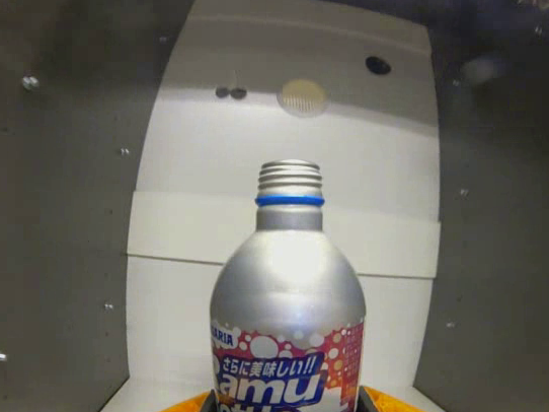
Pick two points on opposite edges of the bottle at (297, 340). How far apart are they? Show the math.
Actual size: about 5.0 cm
Edge pixels: (211, 345), (361, 337)
Size in pixels = sqrt((361 - 211)^2 + (345 - 337)^2) = 150 px
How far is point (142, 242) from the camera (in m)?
0.291
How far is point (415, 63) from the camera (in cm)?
34.4
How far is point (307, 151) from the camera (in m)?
0.316
